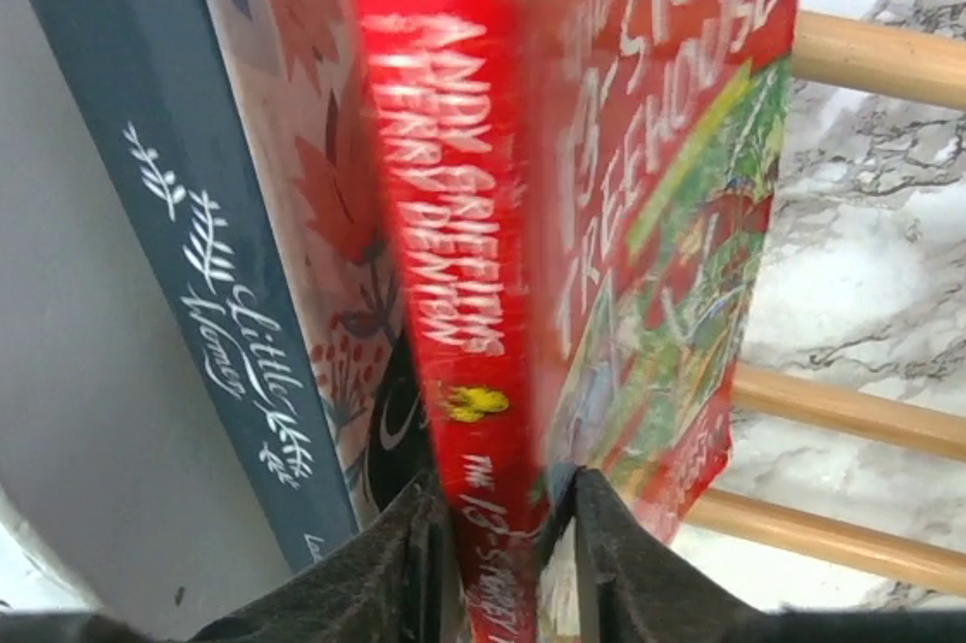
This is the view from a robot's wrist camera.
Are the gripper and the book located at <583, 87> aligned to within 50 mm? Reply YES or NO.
NO.
